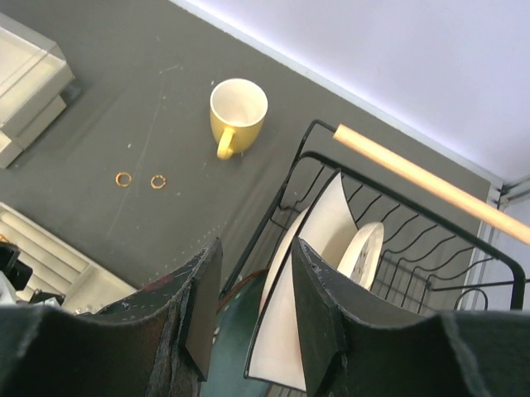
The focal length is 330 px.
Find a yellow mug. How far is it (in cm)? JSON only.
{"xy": [238, 101], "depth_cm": 50.1}
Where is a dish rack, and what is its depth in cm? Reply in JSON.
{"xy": [433, 260], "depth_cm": 53.7}
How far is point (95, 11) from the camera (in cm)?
59.3
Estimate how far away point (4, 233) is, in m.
0.43
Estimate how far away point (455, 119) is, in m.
0.58
